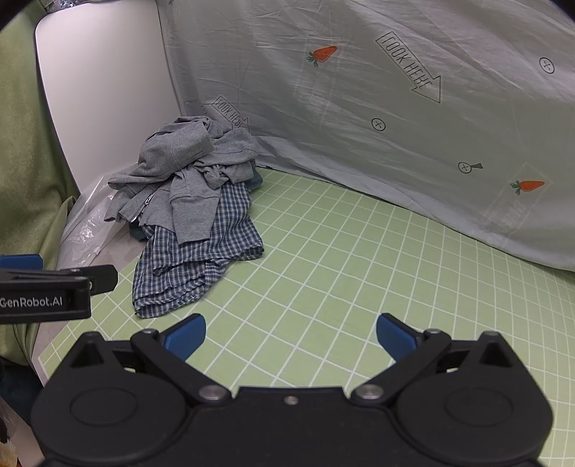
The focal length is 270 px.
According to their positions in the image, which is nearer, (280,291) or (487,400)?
(487,400)

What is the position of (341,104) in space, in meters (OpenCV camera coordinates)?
(0.101, -0.293, 0.491)

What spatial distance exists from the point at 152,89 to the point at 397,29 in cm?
64.8

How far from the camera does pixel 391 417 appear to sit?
4.6 centimetres

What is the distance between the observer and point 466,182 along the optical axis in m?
0.442

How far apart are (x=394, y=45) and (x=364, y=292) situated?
0.416 metres

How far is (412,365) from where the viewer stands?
2.52 inches

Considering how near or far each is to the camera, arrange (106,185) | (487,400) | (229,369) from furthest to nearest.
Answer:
(106,185) → (229,369) → (487,400)

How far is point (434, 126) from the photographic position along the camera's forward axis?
1.329 ft

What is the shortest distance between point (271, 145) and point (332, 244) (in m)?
0.359

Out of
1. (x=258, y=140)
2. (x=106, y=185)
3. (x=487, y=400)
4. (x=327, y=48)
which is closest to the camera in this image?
(x=487, y=400)

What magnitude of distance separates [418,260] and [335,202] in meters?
0.217

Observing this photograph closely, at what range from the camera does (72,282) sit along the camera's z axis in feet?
0.334

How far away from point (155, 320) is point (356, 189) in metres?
0.483

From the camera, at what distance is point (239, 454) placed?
0.120 ft

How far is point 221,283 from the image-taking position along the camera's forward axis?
0.392 meters

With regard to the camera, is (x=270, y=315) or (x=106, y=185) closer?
(x=270, y=315)

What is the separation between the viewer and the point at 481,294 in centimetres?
36.0

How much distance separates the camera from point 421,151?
46.1 cm

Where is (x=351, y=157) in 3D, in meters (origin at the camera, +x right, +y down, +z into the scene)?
(0.130, -0.200, 0.565)

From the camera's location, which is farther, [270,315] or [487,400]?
[270,315]

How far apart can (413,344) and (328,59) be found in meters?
0.530

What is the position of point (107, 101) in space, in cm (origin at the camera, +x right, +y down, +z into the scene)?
(-47.7, -37.1, 48.6)
